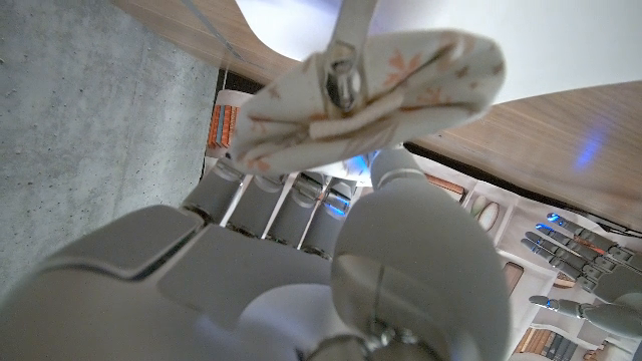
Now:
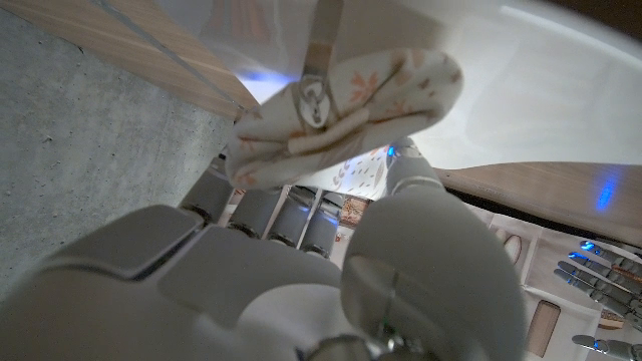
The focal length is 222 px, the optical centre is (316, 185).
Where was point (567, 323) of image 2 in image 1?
[527, 281]
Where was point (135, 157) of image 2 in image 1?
[108, 98]
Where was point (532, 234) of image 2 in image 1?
[509, 201]
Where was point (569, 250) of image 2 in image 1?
[539, 219]
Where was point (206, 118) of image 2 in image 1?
[187, 63]
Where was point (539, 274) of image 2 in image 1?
[510, 239]
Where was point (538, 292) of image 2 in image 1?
[506, 255]
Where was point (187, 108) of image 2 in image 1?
[165, 48]
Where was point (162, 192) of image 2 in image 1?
[141, 140]
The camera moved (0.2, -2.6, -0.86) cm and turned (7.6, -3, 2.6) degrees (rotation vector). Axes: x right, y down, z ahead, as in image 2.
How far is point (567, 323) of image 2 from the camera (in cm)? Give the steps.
In image 1: (527, 281)
Lens distortion: small, but non-square pixels can throw off triangulation
Estimated depth ≈ 67.1 cm
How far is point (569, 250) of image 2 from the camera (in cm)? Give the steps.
In image 1: (539, 219)
Lens distortion: small
Without the rotation = (539, 219) rotated by (-7.6, 3, -2.6) degrees = (573, 241)
Shift in y = 241 - 250 = -9 px, too small to triangulate
Estimated depth ≈ 67.2 cm
